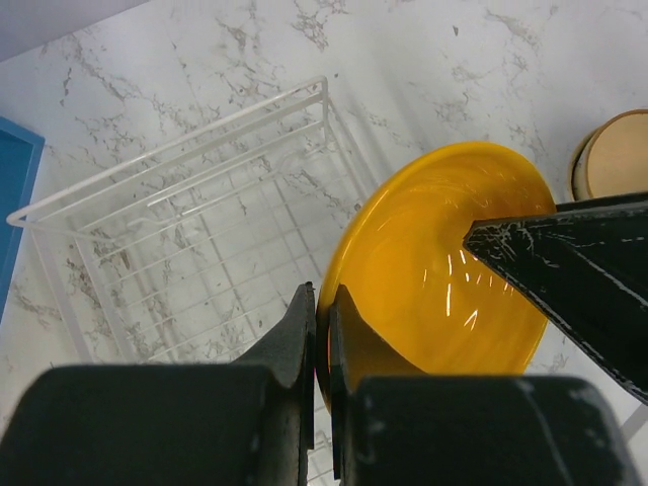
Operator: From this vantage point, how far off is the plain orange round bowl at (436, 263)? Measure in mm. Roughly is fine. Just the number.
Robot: 189
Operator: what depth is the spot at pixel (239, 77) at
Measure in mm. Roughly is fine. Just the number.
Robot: 435
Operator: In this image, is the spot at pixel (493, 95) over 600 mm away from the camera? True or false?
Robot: False
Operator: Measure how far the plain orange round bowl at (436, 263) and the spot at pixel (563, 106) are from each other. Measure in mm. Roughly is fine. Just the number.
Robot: 347
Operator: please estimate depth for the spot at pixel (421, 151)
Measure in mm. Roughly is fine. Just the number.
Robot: 422
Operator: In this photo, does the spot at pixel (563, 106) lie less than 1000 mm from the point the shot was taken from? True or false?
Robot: True
